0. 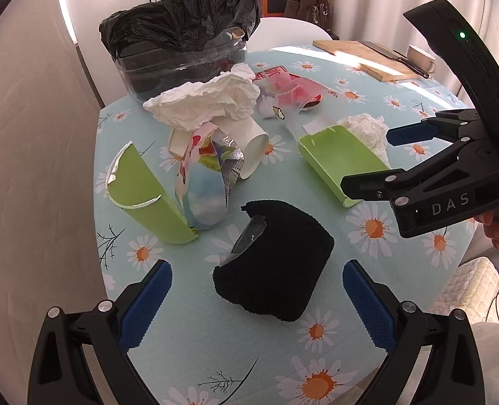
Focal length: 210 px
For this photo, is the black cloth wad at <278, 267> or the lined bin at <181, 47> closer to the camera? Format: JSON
{"estimate": "black cloth wad"}
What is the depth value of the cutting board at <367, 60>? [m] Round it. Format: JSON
{"estimate_m": 0.40}
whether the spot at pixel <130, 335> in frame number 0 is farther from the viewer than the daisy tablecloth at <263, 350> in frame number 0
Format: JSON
{"estimate": false}
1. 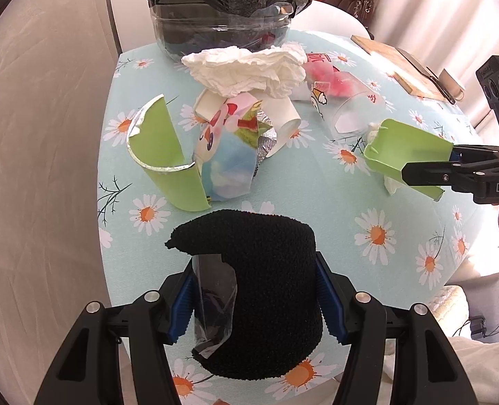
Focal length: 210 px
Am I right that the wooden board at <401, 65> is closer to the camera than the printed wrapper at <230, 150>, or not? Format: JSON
{"estimate": false}
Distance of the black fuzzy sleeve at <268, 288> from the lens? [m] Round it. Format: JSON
{"estimate_m": 0.08}
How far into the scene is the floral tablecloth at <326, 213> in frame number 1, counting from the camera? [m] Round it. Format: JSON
{"estimate_m": 0.20}
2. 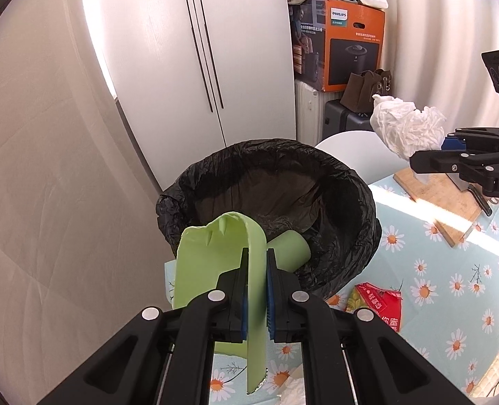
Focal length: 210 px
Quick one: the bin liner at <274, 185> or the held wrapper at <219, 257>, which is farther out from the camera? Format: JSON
{"estimate": "bin liner"}
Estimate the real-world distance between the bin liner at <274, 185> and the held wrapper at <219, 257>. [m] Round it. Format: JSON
{"estimate_m": 0.25}
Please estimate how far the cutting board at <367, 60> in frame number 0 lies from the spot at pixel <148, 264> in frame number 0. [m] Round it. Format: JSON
{"estimate_m": 0.63}
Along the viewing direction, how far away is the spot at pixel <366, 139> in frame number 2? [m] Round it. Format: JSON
{"estimate_m": 0.51}
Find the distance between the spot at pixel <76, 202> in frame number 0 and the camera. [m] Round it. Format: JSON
{"estimate_m": 0.47}
